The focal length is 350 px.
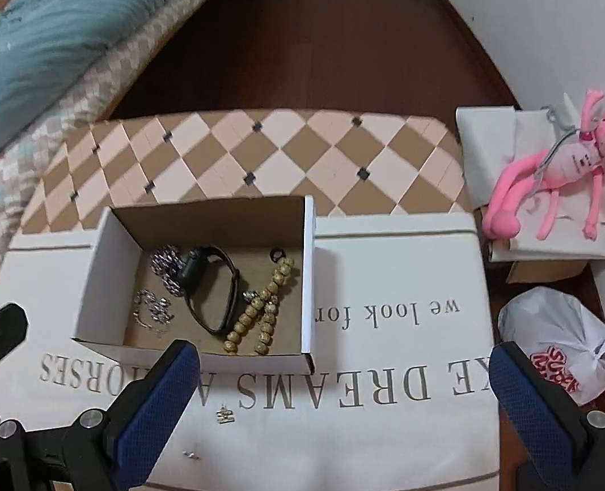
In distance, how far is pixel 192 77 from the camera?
1.286 metres

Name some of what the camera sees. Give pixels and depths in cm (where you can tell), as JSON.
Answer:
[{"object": "white printed cloth", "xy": [403, 341], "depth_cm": 27.0}, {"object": "white plastic bag", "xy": [556, 346], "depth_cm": 50.5}, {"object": "pink plush toy", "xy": [567, 176], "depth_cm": 59.3}, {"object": "black band", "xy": [213, 295]}, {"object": "wooden bead bracelet", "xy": [269, 308]}, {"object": "open cardboard box", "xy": [100, 281], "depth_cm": 25.5}]

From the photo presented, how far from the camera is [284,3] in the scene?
167.7 cm

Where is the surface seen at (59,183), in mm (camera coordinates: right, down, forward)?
(-345, -84, 400)

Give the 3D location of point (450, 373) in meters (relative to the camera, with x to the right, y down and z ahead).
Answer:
(0.117, 0.105, 0.251)

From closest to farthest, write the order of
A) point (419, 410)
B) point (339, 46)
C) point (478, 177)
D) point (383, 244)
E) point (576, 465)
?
point (576, 465), point (419, 410), point (383, 244), point (478, 177), point (339, 46)

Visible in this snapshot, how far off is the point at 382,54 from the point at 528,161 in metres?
0.916

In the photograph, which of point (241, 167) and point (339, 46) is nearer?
point (241, 167)

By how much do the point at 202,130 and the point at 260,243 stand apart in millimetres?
199

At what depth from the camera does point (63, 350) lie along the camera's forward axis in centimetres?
28.2

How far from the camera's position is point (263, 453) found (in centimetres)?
23.2

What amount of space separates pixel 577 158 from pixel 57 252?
0.923m

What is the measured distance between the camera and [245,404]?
253mm

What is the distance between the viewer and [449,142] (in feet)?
1.253

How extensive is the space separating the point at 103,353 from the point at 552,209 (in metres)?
0.809

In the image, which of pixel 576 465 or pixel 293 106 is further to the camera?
pixel 293 106

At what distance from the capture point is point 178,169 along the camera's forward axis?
0.387m

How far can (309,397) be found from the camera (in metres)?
0.253
